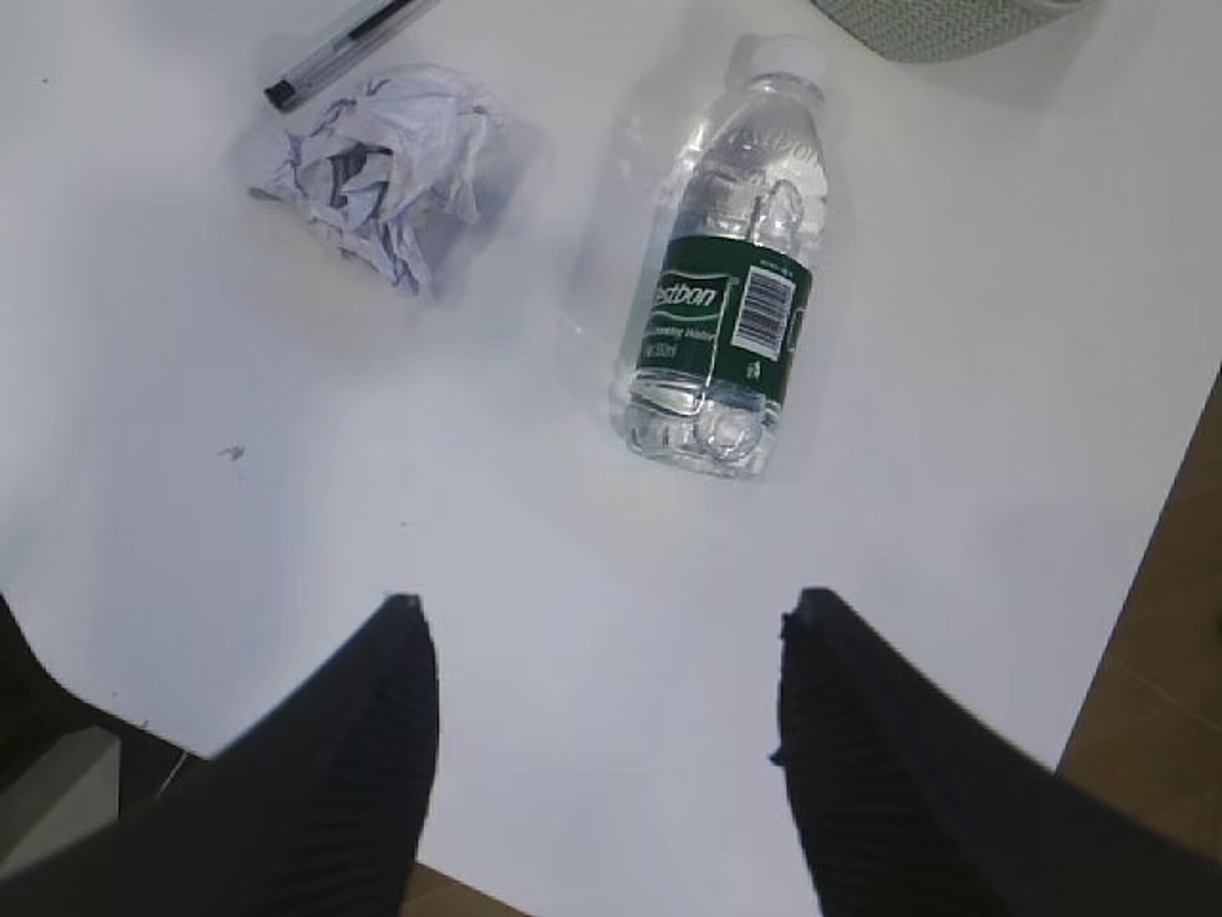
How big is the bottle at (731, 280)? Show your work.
Real size ≈ 17.9 cm
Edges: (691, 469), (785, 36)
Apparent size = √((785 - 691)² + (469 - 36)²) = 443 px
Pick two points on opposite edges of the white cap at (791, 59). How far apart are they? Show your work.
Real size ≈ 3.0 cm
Edges: (751, 54), (824, 64)
Apparent size = √((824 - 751)² + (64 - 54)²) = 74 px
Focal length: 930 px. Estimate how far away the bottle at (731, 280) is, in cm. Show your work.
Distance from the camera = focal length × real size / apparent size = 930 × 17.9 / 443 = 37.6 cm
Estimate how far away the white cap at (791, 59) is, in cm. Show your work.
Distance from the camera = focal length × real size / apparent size = 930 × 3.0 / 74 = 37.7 cm
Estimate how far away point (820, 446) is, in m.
0.419
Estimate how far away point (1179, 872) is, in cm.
6.3
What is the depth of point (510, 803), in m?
0.367
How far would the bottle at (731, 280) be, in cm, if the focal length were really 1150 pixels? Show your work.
Distance from the camera = focal length × real size / apparent size = 1150 × 17.9 / 443 = 46.5 cm
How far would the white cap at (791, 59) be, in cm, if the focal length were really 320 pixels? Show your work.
Distance from the camera = focal length × real size / apparent size = 320 × 3.0 / 74 = 13.0 cm
